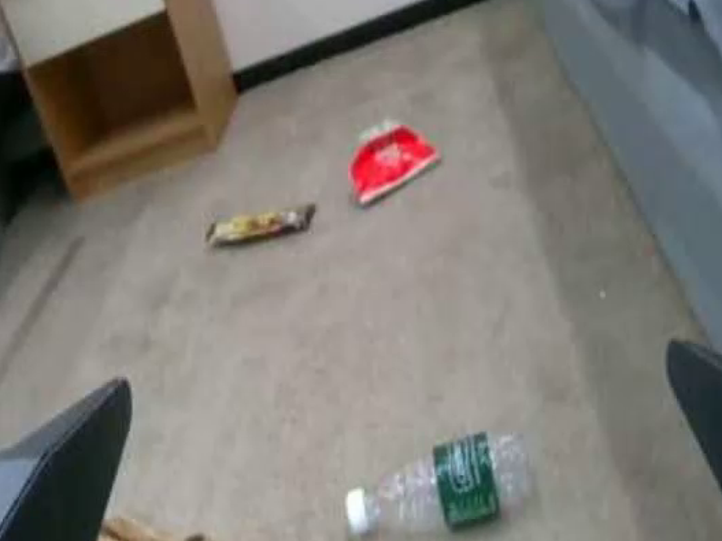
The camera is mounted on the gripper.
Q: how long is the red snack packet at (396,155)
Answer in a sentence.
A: I'd guess 14.1 centimetres.
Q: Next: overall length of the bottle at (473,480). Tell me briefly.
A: around 18.6 centimetres
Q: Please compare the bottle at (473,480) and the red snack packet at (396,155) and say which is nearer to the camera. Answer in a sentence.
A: It looks like the bottle is nearer.
